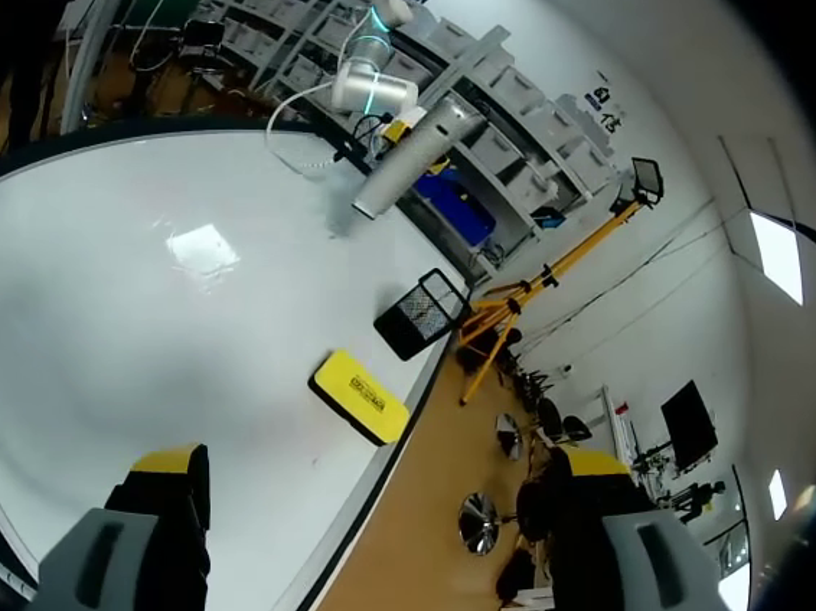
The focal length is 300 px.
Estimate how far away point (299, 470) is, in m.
0.240
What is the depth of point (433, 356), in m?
0.470
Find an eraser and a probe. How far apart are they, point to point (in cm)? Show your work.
Eraser: pixel (359, 395), depth ~ 30.1 cm
Probe: pixel (407, 160), depth ~ 31.9 cm
Gap across the image ~ 26.7 cm
Depth gap = 31.9 - 30.1 = 1.8 cm
Straight-line distance = sqrt(gap across the image**2 + depth gap**2) = sqrt(26.7**2 + 1.8**2) = 26.8 cm
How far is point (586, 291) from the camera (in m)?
2.138
